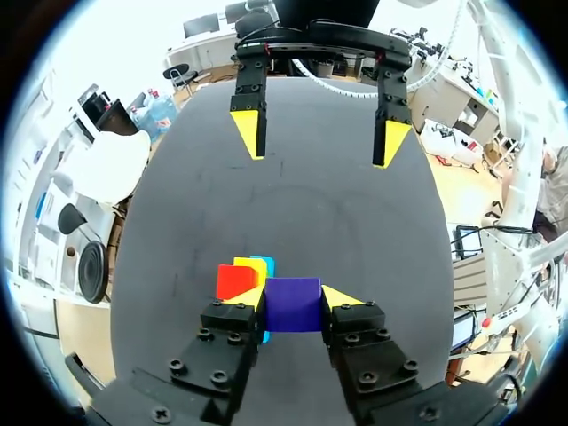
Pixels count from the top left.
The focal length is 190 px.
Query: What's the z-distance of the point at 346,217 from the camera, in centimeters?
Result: Around 29.7 centimeters.
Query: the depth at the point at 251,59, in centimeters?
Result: Around 10.3 centimeters.
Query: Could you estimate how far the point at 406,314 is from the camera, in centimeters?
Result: Around 22.9 centimeters.
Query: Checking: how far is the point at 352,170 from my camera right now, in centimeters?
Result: Around 33.4 centimeters.
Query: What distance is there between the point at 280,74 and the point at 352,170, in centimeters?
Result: Around 200.7 centimeters.
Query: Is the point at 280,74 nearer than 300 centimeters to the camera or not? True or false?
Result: True.
